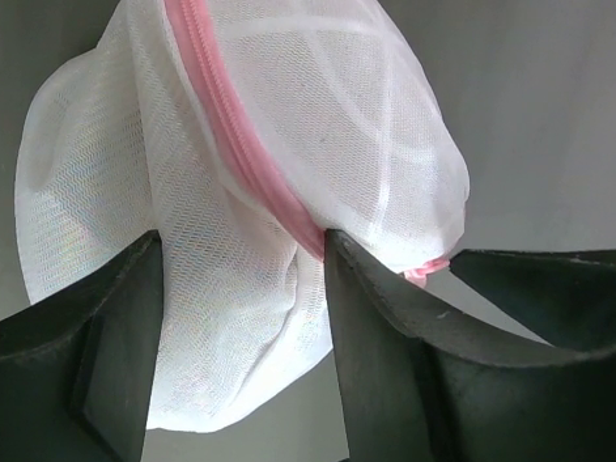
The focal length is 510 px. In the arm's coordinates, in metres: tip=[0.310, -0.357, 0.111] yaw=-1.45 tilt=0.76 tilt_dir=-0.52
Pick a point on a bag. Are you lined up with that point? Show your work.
Bag: pixel (250, 110)
Spot straight below the gripper: (244, 242)
Error right in the image ≈ -0.001 m
Error up in the image ≈ 0.039 m
Image right, in the arm's axes = (cos(yaw), sin(yaw)) = (cos(-1.45), sin(-1.45)) = (0.121, -0.993)
Image up, in the arm's axes = (-sin(yaw), cos(yaw)) = (0.993, 0.121)
Move = error right × image right + error up × image up = -0.001 × (0.121, -0.993) + 0.039 × (0.993, 0.121) = (0.039, 0.006) m
Goal = tip + move = (0.310, -0.357) + (0.039, 0.006) = (0.349, -0.351) m
Length of the move = √(0.039² + 0.006²) = 0.039 m
Lined up (within 0.02 m)? 0.039 ≥ 0.02, so no
